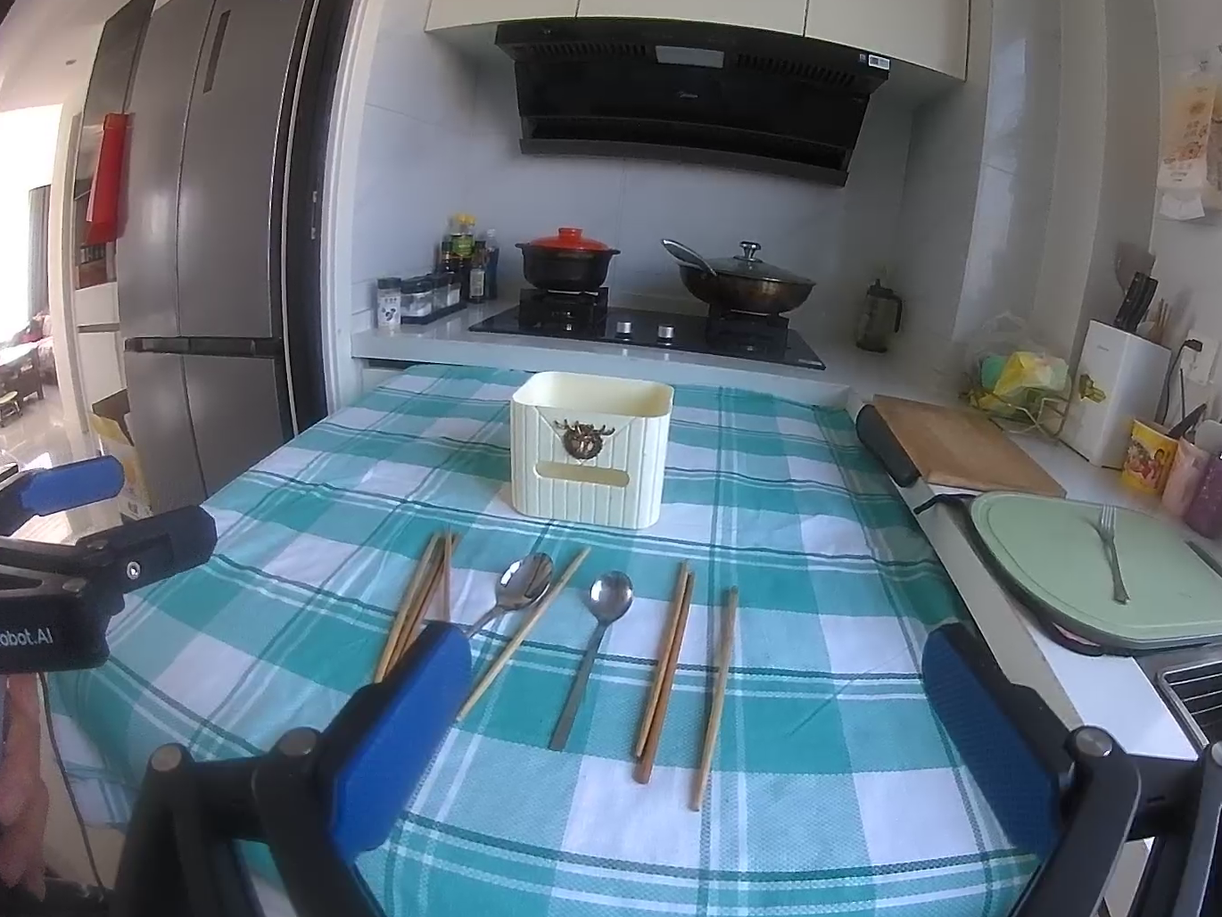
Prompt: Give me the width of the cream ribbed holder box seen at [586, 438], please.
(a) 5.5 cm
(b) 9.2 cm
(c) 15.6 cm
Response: c

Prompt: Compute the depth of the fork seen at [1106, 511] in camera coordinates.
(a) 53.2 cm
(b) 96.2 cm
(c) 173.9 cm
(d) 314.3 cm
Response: a

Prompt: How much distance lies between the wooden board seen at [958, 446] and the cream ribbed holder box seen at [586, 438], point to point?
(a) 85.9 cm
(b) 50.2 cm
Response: b

